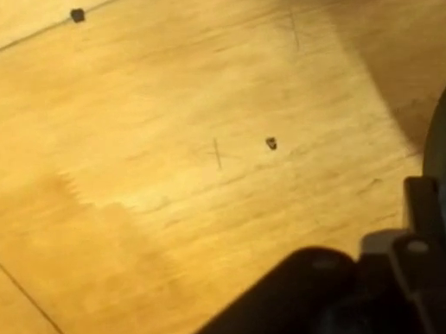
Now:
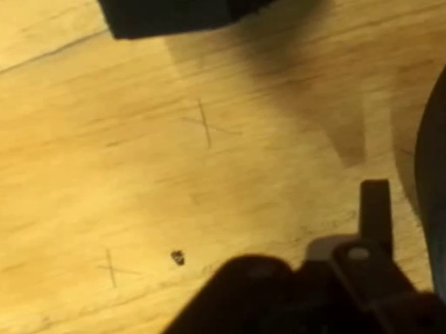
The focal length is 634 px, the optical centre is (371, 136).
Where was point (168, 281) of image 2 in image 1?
[263, 164]
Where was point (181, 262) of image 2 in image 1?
[274, 147]
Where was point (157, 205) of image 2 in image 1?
[255, 100]
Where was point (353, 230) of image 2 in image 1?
[413, 116]
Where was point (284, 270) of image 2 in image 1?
on the gripper
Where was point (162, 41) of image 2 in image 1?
out of view
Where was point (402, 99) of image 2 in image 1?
out of view
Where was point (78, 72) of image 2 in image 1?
out of view
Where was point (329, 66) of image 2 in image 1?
out of view
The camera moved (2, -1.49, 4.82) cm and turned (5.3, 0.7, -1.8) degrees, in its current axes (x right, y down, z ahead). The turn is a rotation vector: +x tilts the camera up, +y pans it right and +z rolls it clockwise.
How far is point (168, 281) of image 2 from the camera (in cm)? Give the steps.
Match in image 1: (263, 164)
Lens distortion: small
Without the rotation = (263, 164) rotated by (-5.3, -0.7, 1.8) degrees = (252, 220)
Shift in x = 252 − 168 = 84 px
Pixels from centre = 252 − 371 = -119 px
Depth = (focal length × move right − pixels from centre × move ahead) / shift = (634 × 2 − (-119) × 4.82) / 84 = (1268 − (-573.58)) / 84 = 1841.58 / 84 = 21.9 cm
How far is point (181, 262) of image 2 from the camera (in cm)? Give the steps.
Match in image 1: (274, 147)
Lens distortion: small
Without the rotation = (274, 147) rotated by (-5.3, -0.7, 1.8) degrees = (264, 203)
Shift in x = 264 − 181 = 83 px
Pixels from centre = 264 − 371 = -107 px
Depth = (focal length × move right − pixels from centre × move ahead) / shift = (634 × 2 − (-107) × 4.82) / 83 = (1268 − (-515.74)) / 83 = 1783.74 / 83 = 21.5 cm
